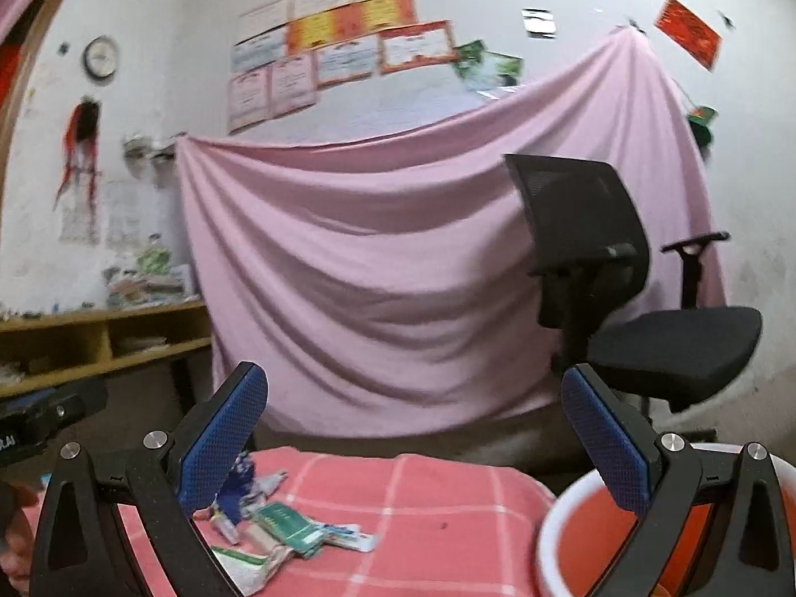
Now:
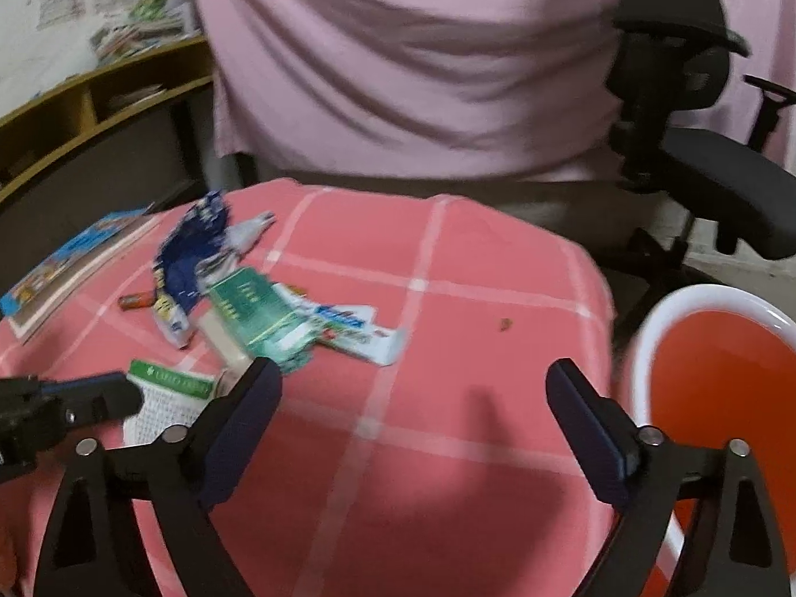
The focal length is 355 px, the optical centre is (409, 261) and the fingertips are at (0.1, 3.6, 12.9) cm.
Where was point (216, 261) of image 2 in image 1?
[253, 498]
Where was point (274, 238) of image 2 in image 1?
[289, 487]
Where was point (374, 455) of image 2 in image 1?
[362, 591]
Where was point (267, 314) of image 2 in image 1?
[295, 525]
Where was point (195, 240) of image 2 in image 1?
[233, 484]
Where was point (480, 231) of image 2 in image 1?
[428, 474]
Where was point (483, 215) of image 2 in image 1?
[432, 464]
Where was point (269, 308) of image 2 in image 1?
[296, 522]
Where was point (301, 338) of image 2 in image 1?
[316, 538]
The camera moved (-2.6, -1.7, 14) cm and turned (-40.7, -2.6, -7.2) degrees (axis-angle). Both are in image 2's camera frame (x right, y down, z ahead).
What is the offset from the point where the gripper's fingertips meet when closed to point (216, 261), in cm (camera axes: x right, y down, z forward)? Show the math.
Match in image 1: (253, 498)
Lens distortion: too large to triangulate
Depth ≈ 20.5 cm
Right of the camera ≈ -12.5 cm
Down from the camera ≈ 0.0 cm
Offset = (right, down, depth) − fingertips = (-12.5, 0.0, 20.5) − (0.1, 3.6, 12.9) = (-12.6, -3.6, 7.6) cm
Is that point where the fingertips would close? no
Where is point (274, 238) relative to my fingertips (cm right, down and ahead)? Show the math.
Match in image 1: (289, 487)
Lens distortion: too large to triangulate
Depth ≈ 24.9 cm
Right of the camera ≈ -10.0 cm
Down from the camera ≈ -1.7 cm
Offset = (right, down, depth) − fingertips = (-10.0, -1.7, 24.9) − (0.1, 3.6, 12.9) = (-10.1, -5.3, 12.0) cm
Is that point where the fingertips would close? no
